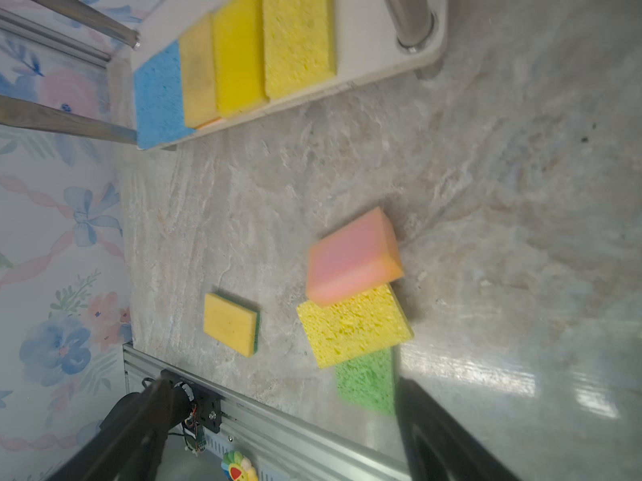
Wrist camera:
In the camera view, does sliding the pink sponge at (355, 263) toward the bright yellow sponge at (237, 21) mean moving it right or left?
a) left b) right
a
Suppose the gripper picks items starting from the bottom of the frame and working up. Which of the bright yellow sponge at (237, 21) or the green sponge at (366, 373) does it pick second?
a) the green sponge b) the bright yellow sponge
b
If the arm adds an item to the left end of the row formed by the bright yellow sponge at (237, 21) and the green sponge at (366, 373), which one does it go next to, the green sponge at (366, 373) or the bright yellow sponge at (237, 21)?
a) the green sponge b) the bright yellow sponge
b
